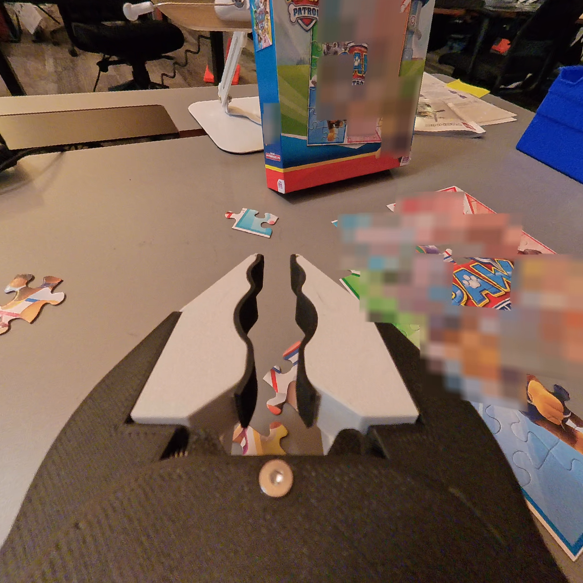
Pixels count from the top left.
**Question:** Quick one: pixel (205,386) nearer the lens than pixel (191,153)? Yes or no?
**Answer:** Yes.

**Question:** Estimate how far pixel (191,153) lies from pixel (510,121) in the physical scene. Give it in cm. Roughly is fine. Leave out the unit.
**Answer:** 58

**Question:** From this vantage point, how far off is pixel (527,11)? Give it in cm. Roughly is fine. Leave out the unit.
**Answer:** 197

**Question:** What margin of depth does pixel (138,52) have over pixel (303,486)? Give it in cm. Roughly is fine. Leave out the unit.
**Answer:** 145

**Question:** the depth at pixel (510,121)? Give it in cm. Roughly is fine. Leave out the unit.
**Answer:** 53

